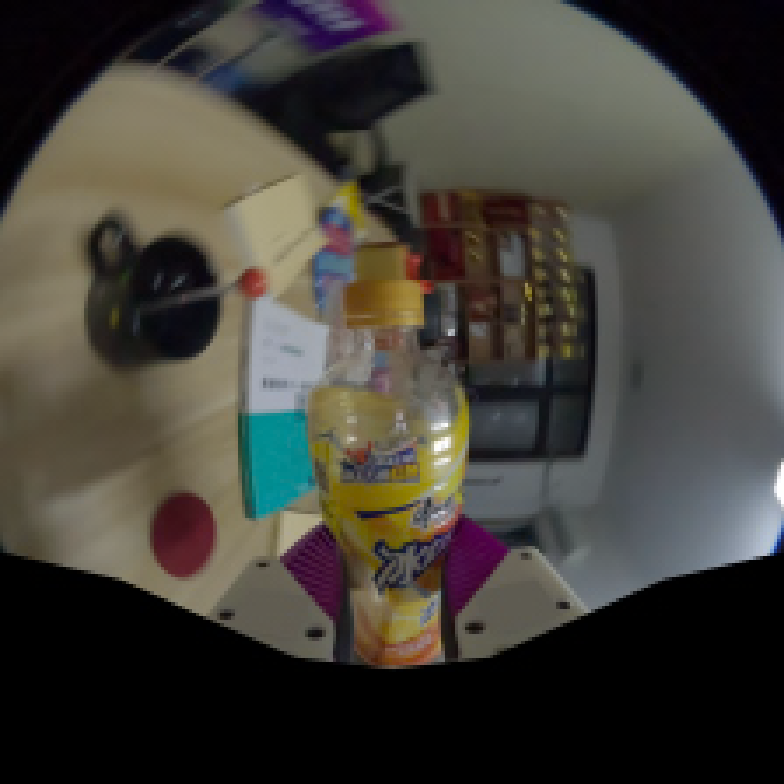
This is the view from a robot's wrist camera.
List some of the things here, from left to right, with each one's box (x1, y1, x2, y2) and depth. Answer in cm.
red round coaster: [150, 494, 217, 578]; 21.5 cm
blue and yellow package: [312, 182, 364, 318]; 54.4 cm
beige cardboard box: [354, 242, 410, 280]; 64.3 cm

